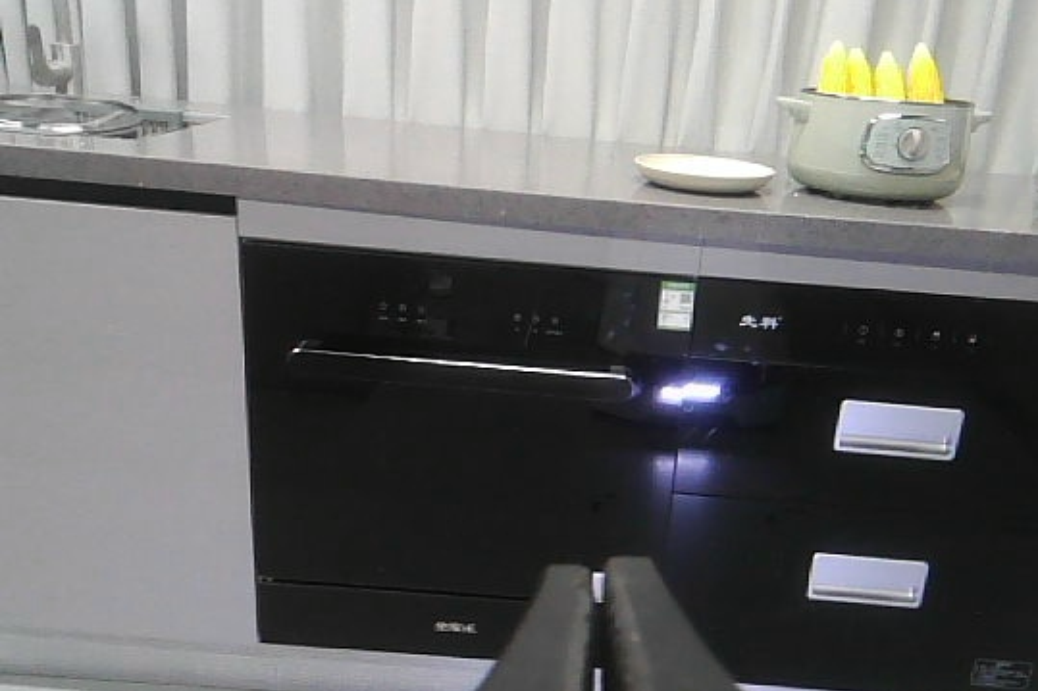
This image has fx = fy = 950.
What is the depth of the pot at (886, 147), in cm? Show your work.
True size: about 22.7 cm
Edge pixels: (793, 140), (965, 153)
Size in the image = sqrt((965 - 793)^2 + (153 - 140)^2) = 172 px
Depth = focal length * true size / size in the image = 950 * 22.7 / 172 = 125.4 cm
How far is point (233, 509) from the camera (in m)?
1.347
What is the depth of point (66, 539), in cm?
137.3
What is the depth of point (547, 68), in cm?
173.0
